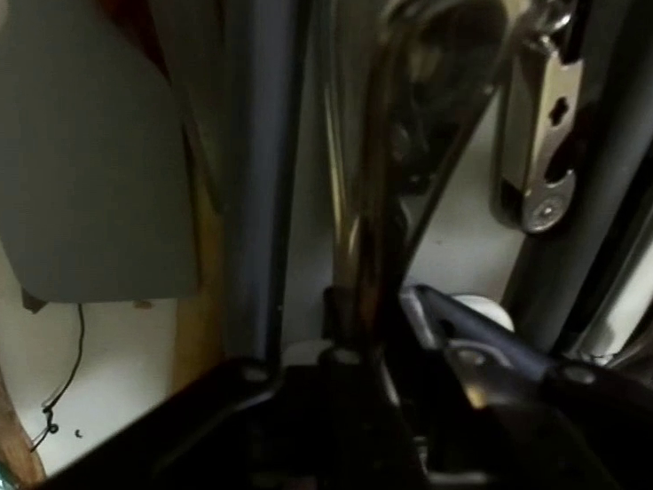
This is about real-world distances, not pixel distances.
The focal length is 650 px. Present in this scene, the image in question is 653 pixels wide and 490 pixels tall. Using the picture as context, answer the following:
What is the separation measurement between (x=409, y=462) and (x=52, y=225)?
0.412ft

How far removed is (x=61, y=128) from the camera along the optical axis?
15.9 centimetres

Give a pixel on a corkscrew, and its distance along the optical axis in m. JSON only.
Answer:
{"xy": [544, 152], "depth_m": 0.186}

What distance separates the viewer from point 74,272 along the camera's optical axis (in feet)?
0.605

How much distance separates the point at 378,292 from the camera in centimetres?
15.4

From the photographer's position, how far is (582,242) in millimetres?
214

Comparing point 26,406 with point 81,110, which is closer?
point 81,110

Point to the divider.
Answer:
[259,152]

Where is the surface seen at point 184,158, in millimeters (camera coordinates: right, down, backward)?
(-38, -23, -170)

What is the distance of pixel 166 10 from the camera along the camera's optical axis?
14.3 cm

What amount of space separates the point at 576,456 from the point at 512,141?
0.111 m

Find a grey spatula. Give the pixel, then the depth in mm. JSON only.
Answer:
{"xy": [81, 170], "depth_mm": 166}

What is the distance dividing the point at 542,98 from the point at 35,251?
0.469 ft

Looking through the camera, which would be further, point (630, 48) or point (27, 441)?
point (27, 441)

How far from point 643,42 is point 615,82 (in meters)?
0.012

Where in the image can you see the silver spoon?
(386, 170)

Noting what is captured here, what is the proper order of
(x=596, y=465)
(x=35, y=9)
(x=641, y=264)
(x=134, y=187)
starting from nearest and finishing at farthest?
(x=596, y=465) → (x=35, y=9) → (x=134, y=187) → (x=641, y=264)

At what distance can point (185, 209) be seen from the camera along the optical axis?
17.9 cm

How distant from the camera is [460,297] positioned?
22.6 cm

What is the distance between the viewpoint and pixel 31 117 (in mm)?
155

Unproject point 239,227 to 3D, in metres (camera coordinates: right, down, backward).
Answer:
(-0.022, -0.004, -0.160)
